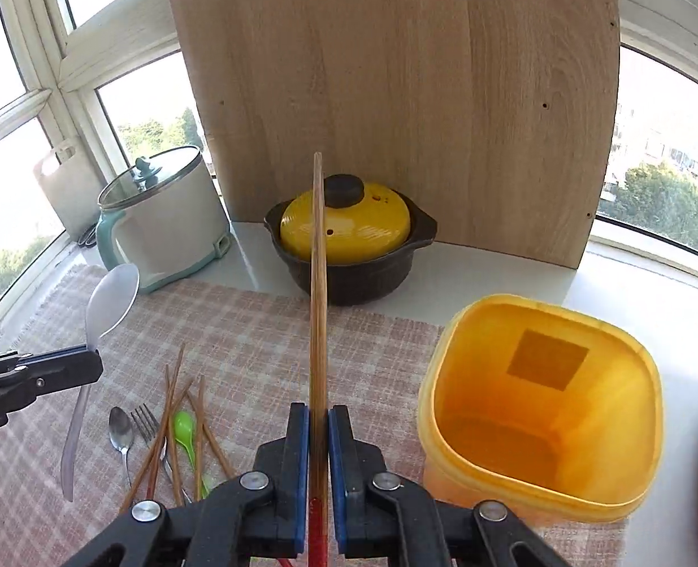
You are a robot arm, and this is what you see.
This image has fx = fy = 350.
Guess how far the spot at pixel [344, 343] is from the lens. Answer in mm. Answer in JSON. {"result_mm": 357}
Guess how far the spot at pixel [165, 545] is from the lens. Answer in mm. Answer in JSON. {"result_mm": 51}
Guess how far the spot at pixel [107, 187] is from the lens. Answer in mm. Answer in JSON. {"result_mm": 427}
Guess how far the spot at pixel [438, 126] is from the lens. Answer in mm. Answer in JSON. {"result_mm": 369}
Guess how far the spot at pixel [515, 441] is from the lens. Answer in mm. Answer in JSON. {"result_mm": 258}
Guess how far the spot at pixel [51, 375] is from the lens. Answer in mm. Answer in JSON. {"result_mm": 122}
